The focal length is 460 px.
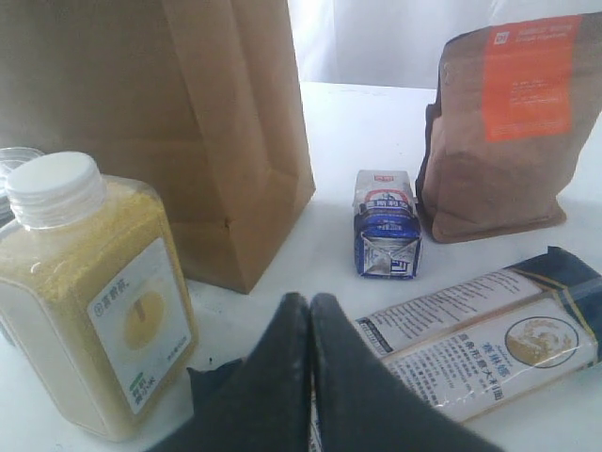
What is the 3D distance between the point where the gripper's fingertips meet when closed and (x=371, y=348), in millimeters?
178

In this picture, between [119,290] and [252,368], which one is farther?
[119,290]

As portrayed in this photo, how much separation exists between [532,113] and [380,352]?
0.686 ft

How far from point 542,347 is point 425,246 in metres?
0.142

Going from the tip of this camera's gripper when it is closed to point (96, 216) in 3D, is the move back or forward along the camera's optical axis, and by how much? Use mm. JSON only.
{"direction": "forward", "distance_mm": 111}

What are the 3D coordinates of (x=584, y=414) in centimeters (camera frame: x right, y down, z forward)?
(16.6, 12.2, 27.2)

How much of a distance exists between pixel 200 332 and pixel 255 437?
288mm

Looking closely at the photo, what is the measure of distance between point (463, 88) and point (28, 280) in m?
0.293

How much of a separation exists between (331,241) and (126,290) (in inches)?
8.14

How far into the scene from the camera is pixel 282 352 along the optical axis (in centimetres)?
8.7

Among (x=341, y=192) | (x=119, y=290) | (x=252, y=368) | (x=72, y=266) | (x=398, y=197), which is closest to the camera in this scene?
(x=252, y=368)

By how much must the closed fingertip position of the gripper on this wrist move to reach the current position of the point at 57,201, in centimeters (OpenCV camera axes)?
(-11.0, -3.4, 9.4)

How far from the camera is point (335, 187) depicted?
1.604ft

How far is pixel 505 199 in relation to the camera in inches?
15.18

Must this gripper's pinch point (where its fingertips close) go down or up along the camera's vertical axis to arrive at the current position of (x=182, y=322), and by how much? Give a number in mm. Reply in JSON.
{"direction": "down", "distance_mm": 44}

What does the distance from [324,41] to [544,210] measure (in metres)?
0.523

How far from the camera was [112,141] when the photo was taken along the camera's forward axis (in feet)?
1.018

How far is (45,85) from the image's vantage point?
0.978ft

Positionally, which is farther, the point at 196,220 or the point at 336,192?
the point at 336,192

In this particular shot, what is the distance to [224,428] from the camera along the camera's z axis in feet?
0.207

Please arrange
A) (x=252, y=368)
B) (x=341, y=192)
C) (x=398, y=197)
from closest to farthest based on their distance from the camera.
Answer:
(x=252, y=368) → (x=398, y=197) → (x=341, y=192)

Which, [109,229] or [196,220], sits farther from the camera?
[196,220]

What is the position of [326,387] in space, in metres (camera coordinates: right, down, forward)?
(0.004, 0.030, 0.076)

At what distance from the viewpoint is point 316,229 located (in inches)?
16.93

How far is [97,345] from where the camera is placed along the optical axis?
0.766 ft

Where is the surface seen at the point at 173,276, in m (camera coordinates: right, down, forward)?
(-0.077, 0.043, 0.285)

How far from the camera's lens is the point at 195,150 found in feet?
0.962
